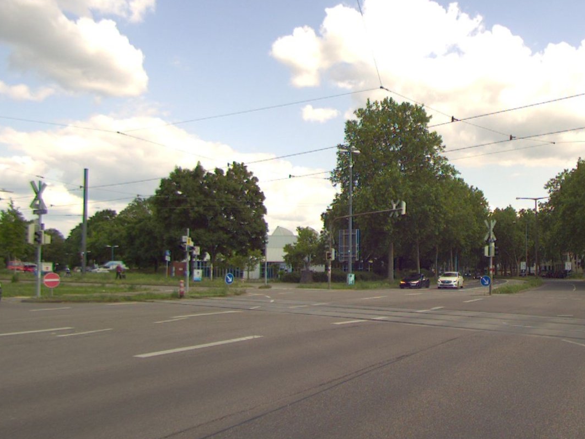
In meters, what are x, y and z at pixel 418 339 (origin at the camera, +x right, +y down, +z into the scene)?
(2.32, 2.13, 9.70)

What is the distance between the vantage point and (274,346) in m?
9.36

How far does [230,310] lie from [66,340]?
21.1ft

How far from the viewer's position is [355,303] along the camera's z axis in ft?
66.0

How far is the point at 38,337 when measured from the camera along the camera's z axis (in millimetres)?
10944

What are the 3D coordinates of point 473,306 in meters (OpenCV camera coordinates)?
(6.39, 2.93, 18.39)

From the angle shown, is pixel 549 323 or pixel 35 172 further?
pixel 35 172

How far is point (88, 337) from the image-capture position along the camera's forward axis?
11.0 metres

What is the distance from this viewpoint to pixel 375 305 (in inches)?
752

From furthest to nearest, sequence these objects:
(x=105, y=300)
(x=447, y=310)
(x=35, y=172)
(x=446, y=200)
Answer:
(x=446, y=200)
(x=35, y=172)
(x=105, y=300)
(x=447, y=310)

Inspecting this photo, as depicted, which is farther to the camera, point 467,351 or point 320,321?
point 320,321

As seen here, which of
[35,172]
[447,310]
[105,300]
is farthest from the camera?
[35,172]

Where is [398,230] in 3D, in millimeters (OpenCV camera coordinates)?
(10980, 1036, 55538)

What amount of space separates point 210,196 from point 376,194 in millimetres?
18347

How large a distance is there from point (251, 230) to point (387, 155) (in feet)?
70.1

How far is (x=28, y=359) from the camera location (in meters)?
8.57

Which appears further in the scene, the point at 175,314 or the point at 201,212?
the point at 201,212

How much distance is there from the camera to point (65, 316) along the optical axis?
15.6 metres

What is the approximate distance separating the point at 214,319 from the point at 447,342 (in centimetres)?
645

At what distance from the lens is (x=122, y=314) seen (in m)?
15.7

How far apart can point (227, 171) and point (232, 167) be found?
2.07 feet

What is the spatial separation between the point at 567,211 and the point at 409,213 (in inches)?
782

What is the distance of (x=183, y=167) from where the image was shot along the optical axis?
2480 inches
